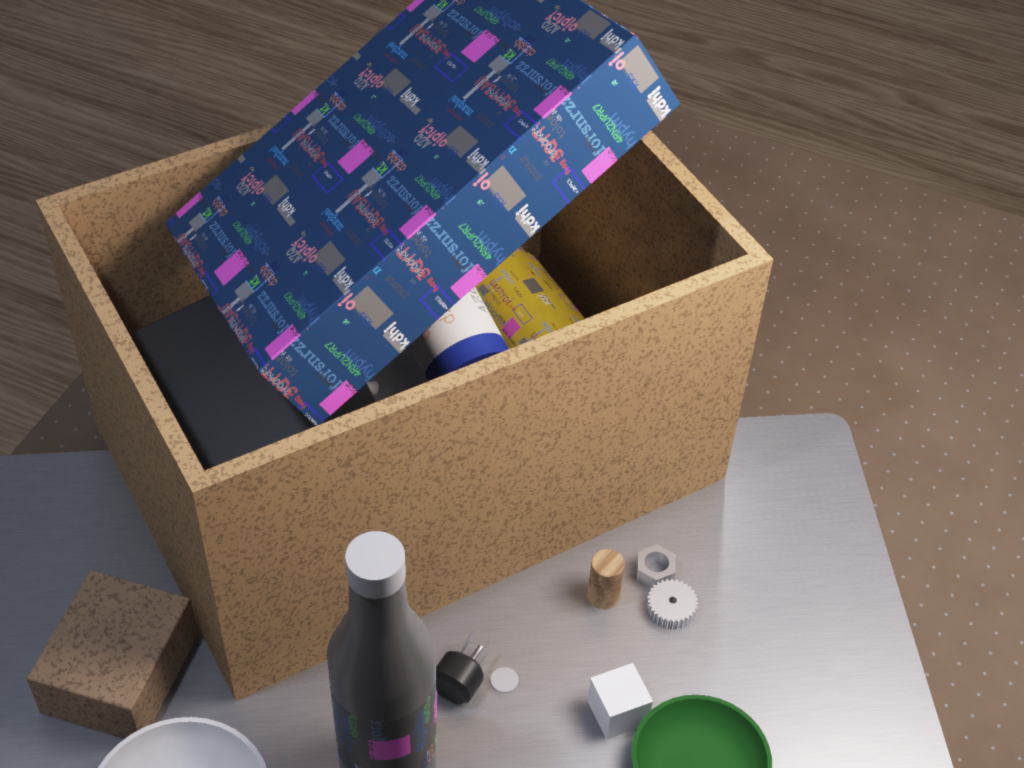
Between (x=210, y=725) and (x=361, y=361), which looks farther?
(x=210, y=725)

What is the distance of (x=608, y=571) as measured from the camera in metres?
1.01

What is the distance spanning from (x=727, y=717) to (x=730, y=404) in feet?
0.69

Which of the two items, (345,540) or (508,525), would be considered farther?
(508,525)

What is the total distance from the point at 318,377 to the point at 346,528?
107 mm

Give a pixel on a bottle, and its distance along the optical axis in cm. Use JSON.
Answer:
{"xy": [382, 665], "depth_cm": 82.3}

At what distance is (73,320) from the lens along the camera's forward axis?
1.02 metres

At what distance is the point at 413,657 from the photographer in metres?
0.83

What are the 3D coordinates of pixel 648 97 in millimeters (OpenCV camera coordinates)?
(76, -160, 861)

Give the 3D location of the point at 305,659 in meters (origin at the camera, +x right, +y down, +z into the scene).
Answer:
(-0.133, 0.177, 0.994)

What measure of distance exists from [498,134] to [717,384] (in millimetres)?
262

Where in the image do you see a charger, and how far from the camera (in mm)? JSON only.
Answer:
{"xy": [460, 673], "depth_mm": 973}

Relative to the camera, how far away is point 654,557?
3.482ft

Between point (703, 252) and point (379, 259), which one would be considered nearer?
point (379, 259)

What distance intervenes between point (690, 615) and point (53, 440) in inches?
18.74

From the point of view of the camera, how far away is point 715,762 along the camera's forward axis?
0.96 meters

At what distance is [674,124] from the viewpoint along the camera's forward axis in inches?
54.45

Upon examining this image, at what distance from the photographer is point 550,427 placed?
95.4 cm

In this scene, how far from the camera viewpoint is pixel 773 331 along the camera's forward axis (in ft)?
4.00
